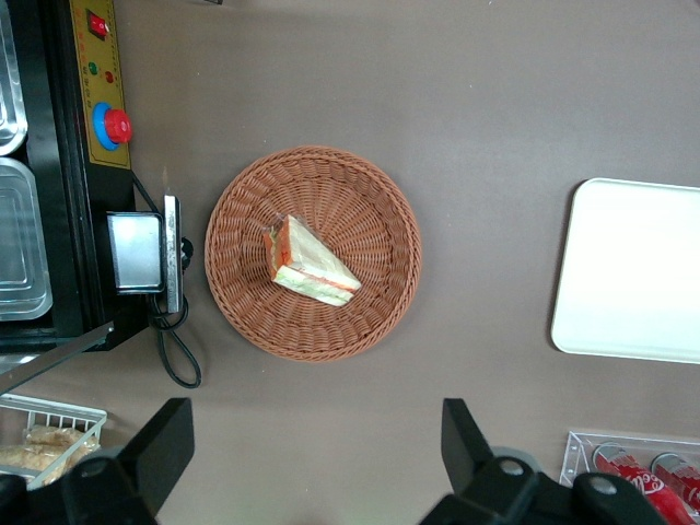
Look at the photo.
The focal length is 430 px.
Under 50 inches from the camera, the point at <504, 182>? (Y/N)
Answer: Y.
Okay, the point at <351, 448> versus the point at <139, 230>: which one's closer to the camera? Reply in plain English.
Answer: The point at <139, 230>.
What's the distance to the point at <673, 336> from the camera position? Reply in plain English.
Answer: About 25.7 inches.
